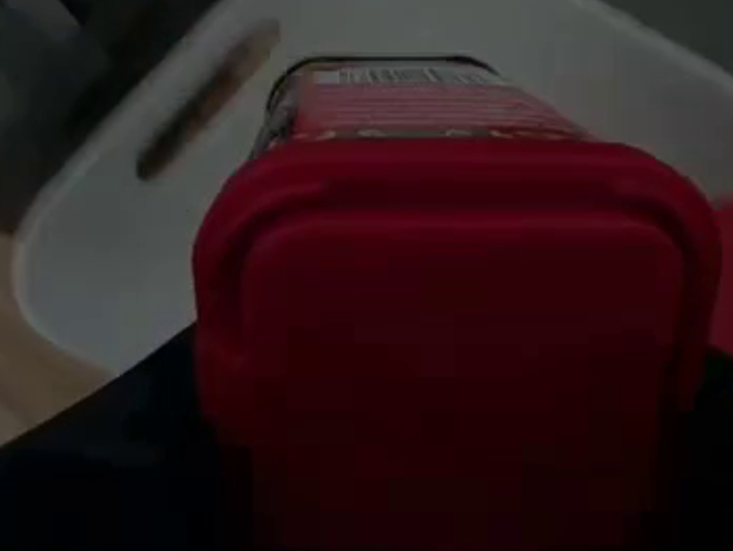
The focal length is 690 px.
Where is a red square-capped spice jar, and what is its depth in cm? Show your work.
Position in the image: (459, 258)
Edges: (200, 307), (711, 307)
Span in the image = 711 - 200 = 511 px
True span: about 4.8 cm
Depth = focal length * true span / span in the image = 690 * 4.8 / 511 = 6.5 cm
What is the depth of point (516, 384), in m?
0.063
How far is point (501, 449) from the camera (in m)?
0.065
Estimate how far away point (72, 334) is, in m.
0.161
